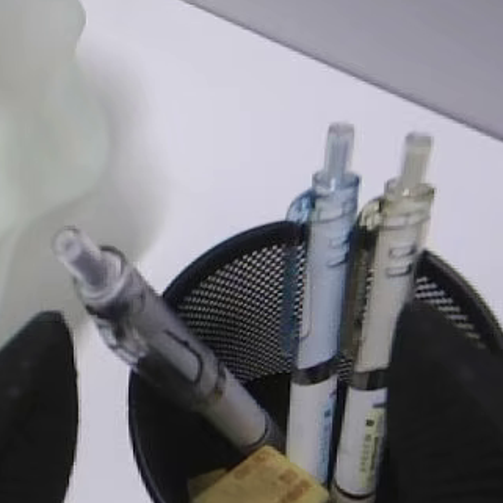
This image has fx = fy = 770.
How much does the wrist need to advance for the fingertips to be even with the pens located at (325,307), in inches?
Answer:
Around 1.3 in forward.
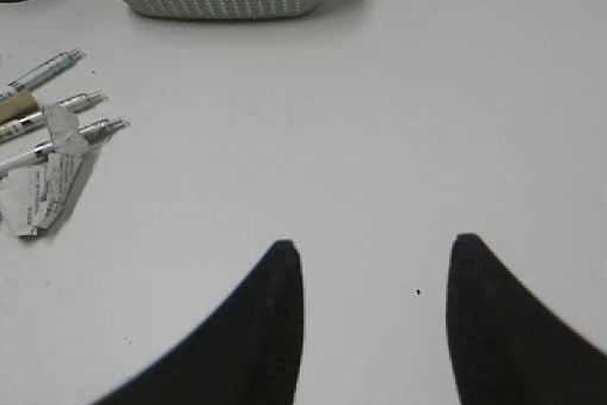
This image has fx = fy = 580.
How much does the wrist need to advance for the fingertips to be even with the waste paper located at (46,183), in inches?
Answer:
Around 10.5 in forward.
